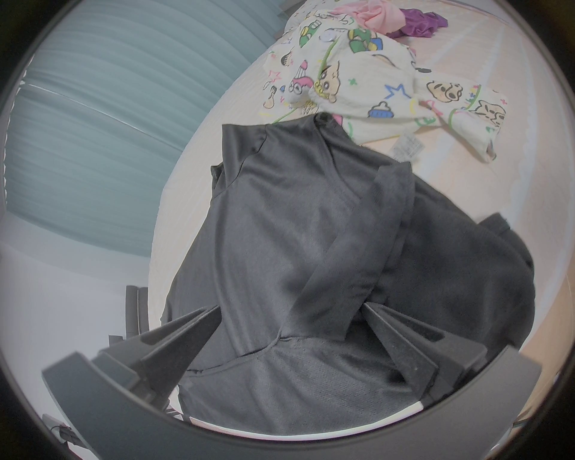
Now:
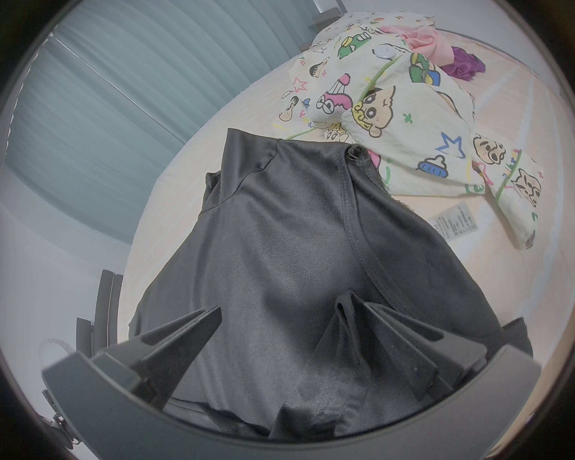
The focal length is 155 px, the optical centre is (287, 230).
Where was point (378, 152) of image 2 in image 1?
[339, 113]
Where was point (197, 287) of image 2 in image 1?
[219, 257]
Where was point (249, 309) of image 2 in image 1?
[262, 257]
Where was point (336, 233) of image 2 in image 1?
[319, 181]
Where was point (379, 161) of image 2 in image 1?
[342, 120]
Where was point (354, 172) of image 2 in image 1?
[325, 133]
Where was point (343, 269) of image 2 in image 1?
[328, 205]
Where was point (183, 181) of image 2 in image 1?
[189, 182]
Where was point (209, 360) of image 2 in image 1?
[235, 315]
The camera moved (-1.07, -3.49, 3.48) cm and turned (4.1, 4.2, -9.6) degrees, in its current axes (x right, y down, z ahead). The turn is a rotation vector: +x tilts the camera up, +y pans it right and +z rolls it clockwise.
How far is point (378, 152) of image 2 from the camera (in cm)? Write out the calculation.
Match in image 1: (339, 113)
Lens distortion: too large to triangulate
Estimated depth ≈ 9.6 cm
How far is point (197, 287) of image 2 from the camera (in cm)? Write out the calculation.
Match in image 1: (219, 257)
Lens distortion: too large to triangulate
Estimated depth ≈ 17.1 cm
